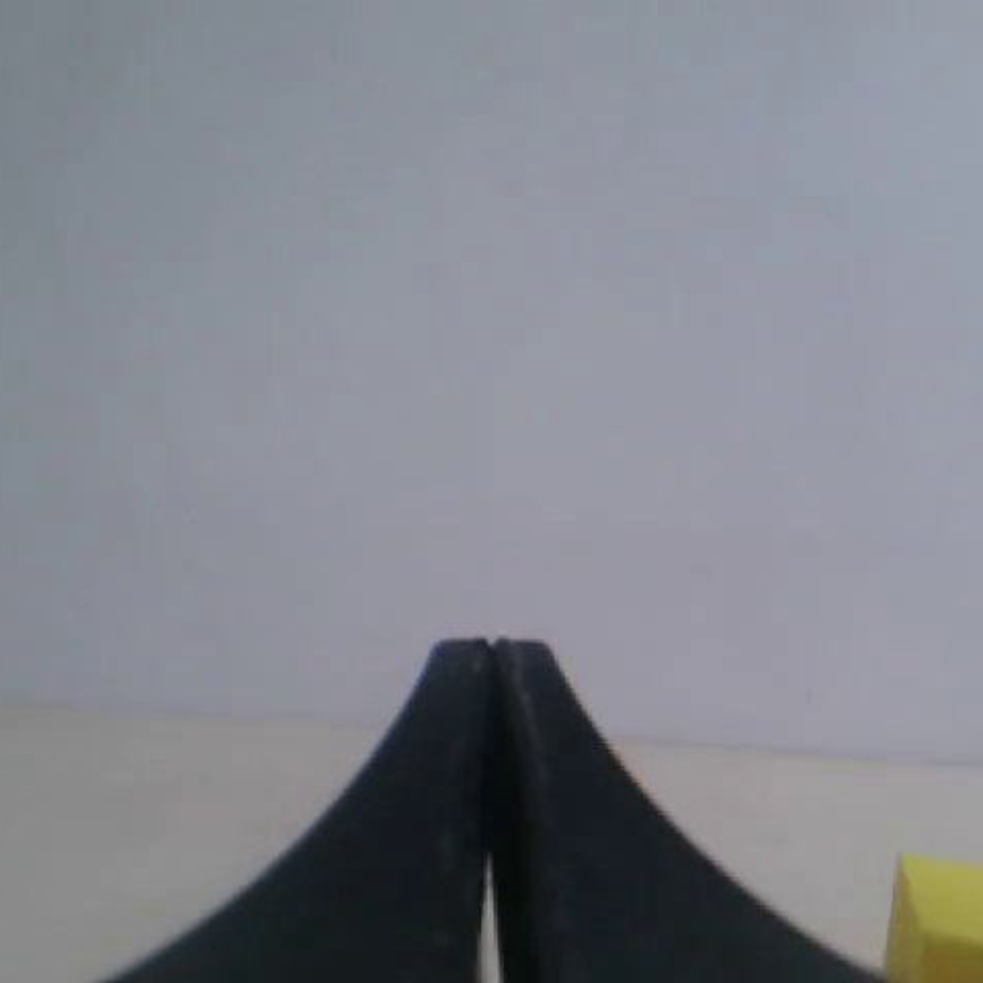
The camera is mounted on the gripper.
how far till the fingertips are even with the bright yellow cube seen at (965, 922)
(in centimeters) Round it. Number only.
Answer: 24
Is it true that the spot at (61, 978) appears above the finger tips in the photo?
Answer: no
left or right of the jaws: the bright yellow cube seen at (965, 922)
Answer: right
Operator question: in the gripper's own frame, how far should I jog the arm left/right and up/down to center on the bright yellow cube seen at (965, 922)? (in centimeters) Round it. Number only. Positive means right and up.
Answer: (20, -27)
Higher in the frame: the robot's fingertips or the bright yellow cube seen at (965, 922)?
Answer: the robot's fingertips
